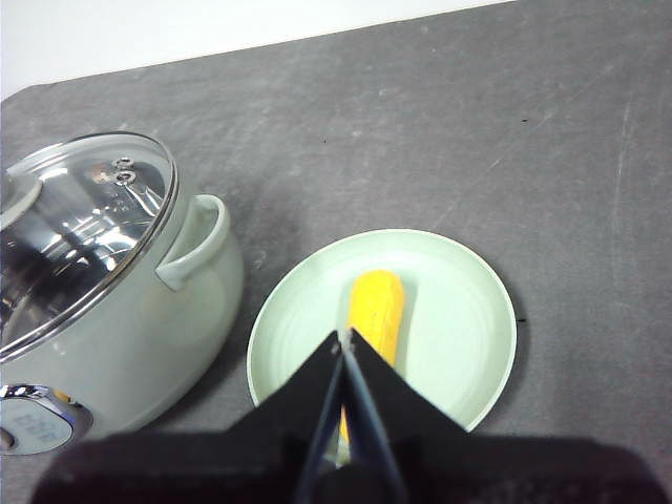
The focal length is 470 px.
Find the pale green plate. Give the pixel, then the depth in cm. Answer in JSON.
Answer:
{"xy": [462, 315], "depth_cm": 35.9}

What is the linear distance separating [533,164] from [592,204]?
0.237ft

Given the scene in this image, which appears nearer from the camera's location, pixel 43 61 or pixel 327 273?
pixel 327 273

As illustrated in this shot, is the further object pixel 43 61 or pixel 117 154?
pixel 43 61

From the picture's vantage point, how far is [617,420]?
0.29 meters

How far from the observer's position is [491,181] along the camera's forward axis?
0.45 meters

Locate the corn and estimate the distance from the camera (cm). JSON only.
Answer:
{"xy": [378, 302], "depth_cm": 34.6}

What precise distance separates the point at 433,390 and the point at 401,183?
0.23 meters

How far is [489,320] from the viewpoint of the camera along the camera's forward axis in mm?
345

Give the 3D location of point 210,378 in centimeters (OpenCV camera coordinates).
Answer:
(-11.1, 10.6, 39.3)

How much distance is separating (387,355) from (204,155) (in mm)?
421

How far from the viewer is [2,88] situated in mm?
1041

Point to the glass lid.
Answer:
[84, 231]

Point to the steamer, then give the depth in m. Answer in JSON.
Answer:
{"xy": [158, 326], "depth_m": 0.321}

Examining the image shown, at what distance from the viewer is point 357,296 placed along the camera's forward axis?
35.5cm

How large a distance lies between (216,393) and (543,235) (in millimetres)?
296

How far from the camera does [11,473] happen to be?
385 mm

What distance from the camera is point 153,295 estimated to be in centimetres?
31.3

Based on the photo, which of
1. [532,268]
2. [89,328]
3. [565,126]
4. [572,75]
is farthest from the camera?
[572,75]

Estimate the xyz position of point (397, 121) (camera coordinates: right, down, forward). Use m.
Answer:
(0.062, -0.153, 0.559)

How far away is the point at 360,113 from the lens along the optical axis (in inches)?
23.28
